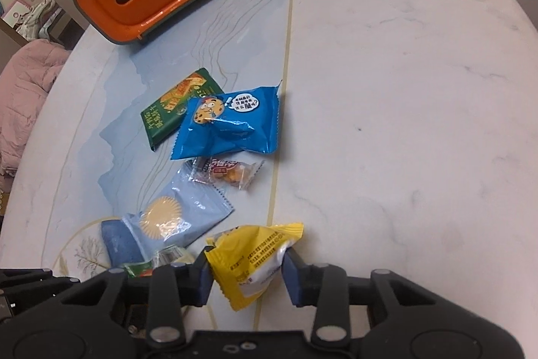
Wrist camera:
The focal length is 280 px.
If a robot cleared objects in order of distance from the camera, nearest first, would the yellow packet located at (246, 258) be cleared before the green cracker packet located at (163, 116)?
Yes
If the yellow packet located at (246, 258) and the green cracker packet located at (163, 116) swapped places, would the yellow packet located at (246, 258) end up closer to the camera than it is now?
No
Seen from the camera, in which direction would pushing the yellow packet located at (246, 258) sideways never bring it nearer to the green cracker packet located at (163, 116): right or left?
Right
If the yellow packet located at (246, 258)'s image x-coordinate (increasing rightward) were mistakenly reported using the green cracker packet located at (163, 116)'s, would the value be too large or too small?
Too small
